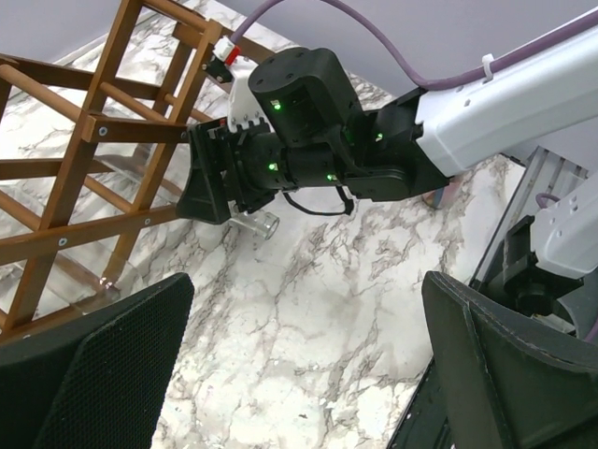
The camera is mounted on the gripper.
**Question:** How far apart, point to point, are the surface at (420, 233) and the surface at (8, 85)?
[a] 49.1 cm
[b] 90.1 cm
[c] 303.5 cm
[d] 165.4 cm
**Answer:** [a]

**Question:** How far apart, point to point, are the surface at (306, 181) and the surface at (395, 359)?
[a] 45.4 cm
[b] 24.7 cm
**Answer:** [b]

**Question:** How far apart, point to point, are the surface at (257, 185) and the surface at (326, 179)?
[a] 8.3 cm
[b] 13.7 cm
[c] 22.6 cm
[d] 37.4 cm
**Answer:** [a]

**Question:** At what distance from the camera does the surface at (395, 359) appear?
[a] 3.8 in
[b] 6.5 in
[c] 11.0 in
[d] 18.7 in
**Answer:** [d]

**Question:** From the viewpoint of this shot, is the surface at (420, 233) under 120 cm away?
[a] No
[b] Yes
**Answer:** [b]

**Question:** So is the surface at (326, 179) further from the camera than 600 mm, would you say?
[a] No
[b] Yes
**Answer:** [a]

